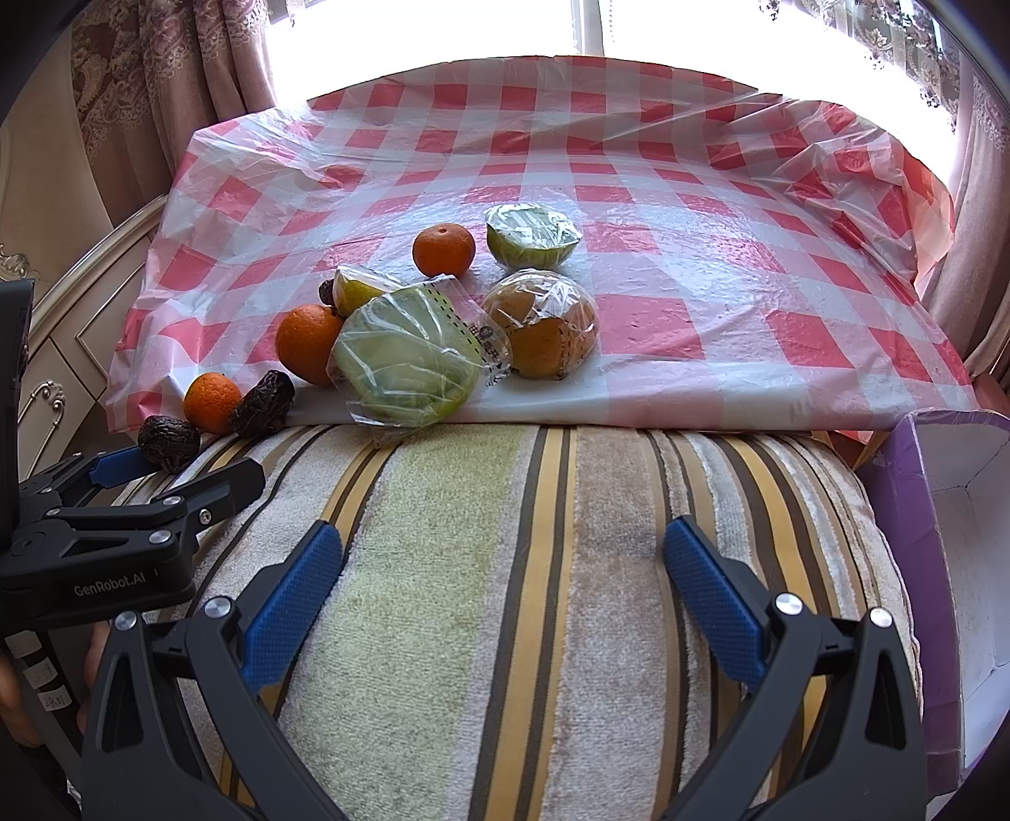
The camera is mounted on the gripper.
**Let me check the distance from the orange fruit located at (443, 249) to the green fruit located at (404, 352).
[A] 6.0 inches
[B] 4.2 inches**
[B] 4.2 inches

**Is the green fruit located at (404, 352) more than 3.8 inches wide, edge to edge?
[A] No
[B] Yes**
[A] No

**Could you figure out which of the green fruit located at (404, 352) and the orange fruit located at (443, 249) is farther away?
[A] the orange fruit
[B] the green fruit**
[A] the orange fruit

